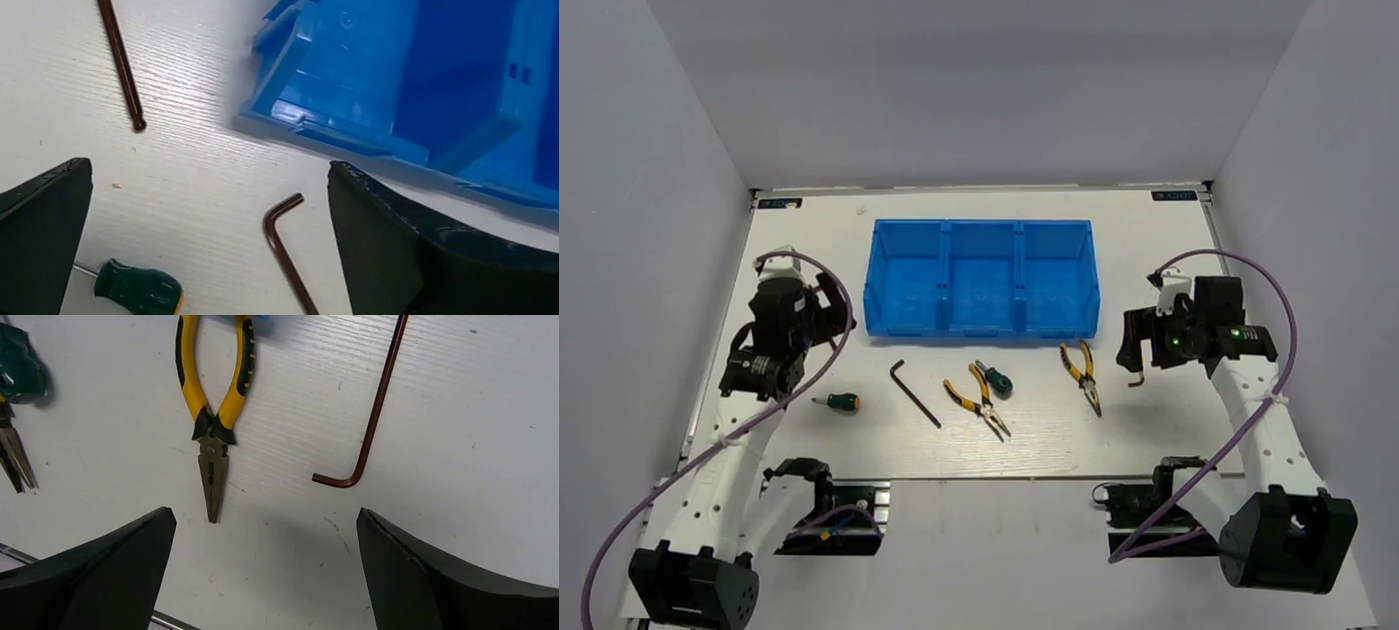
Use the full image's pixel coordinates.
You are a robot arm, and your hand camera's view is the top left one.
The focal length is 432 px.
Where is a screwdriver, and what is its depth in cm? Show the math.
Pixel: (140, 290)
Edges: (119, 304), (137, 267)
Size in the image = sqrt((137 - 119)^2 + (304 - 267)^2) = 41 px
Physical size ≈ 2.7 cm
Distance = focal length * physical size / size in the image = 432 * 2.7 / 41 = 28.4 cm
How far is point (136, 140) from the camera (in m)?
0.326
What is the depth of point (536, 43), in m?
0.277
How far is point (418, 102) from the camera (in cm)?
34.6
